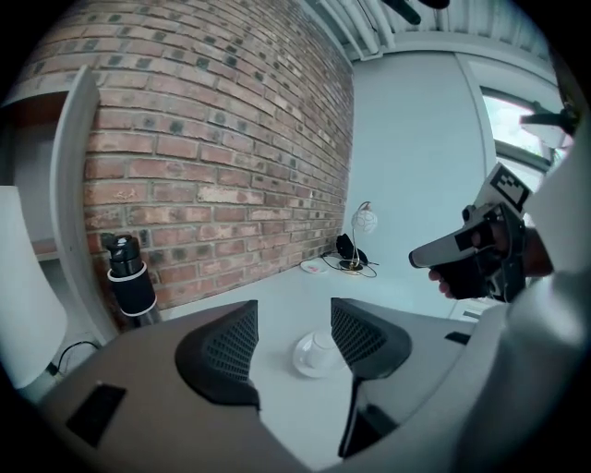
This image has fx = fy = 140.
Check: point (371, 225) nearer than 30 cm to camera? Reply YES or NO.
NO.

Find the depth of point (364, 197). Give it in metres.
1.038 m.

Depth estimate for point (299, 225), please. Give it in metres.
0.713 m.

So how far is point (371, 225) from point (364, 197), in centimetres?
51.2 cm.

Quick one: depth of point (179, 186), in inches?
11.5 in.

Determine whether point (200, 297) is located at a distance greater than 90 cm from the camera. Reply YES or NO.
NO.

